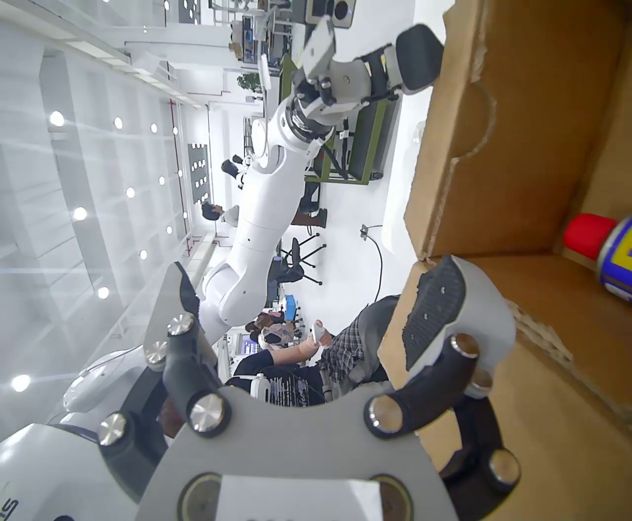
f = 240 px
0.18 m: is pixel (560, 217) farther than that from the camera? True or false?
True
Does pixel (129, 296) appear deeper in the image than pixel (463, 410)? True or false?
True
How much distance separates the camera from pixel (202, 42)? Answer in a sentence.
As far as I can tell, pixel (202, 42) is 4.20 m from the camera.
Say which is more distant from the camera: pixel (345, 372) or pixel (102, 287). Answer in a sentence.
Comparing pixel (102, 287) and pixel (345, 372), the more distant object is pixel (102, 287).
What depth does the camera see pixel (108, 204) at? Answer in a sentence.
Pixel (108, 204) sits 4.32 m from the camera.
